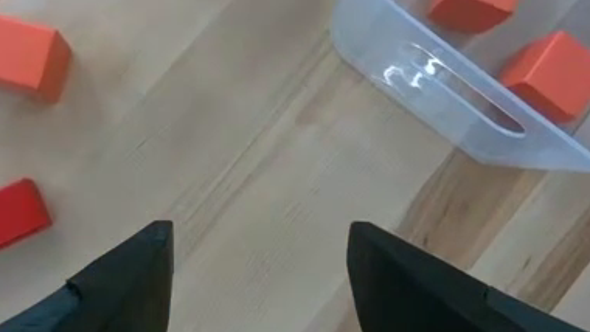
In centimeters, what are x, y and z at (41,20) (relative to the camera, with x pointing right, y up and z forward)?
(-12.8, 7.3, 23.7)

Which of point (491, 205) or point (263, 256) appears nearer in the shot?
point (263, 256)

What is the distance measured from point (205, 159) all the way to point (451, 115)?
0.12 meters

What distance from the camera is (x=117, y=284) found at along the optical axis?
0.07m

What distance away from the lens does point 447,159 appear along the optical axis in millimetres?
267

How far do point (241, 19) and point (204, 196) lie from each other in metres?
0.09

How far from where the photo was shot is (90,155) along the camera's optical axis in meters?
0.24

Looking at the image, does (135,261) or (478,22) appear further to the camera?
(478,22)

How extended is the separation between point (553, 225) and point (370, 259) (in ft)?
0.69

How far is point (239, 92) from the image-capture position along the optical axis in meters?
0.25

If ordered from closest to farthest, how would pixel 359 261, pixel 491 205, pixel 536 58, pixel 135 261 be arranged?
pixel 135 261 < pixel 359 261 < pixel 536 58 < pixel 491 205

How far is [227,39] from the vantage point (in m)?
0.25

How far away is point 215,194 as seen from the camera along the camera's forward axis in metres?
0.25

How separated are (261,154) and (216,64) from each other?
0.05 meters

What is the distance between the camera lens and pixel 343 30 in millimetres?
239

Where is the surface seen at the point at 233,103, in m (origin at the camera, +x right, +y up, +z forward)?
(-0.031, 0.032, 0.250)

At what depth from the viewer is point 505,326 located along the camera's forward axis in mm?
69

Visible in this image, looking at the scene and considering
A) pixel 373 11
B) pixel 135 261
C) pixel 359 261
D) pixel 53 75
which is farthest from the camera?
pixel 53 75

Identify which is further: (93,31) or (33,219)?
(93,31)

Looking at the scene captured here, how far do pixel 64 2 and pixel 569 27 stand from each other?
0.861 feet

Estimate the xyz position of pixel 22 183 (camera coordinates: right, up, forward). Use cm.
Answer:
(-12.5, -0.8, 21.6)

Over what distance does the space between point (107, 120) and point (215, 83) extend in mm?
57

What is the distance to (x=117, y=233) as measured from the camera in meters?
0.24
